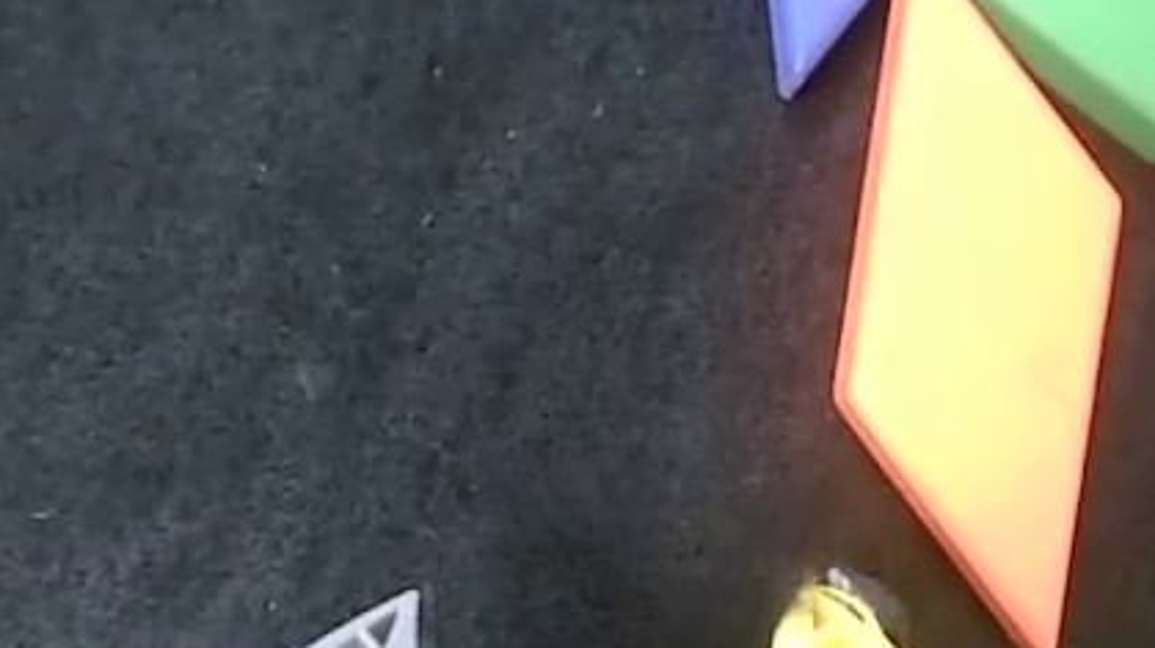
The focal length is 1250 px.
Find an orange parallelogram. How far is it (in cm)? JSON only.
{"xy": [988, 224], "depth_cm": 12.9}
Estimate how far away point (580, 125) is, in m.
0.14
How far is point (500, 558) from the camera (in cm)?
13.8
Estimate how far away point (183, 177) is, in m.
0.14
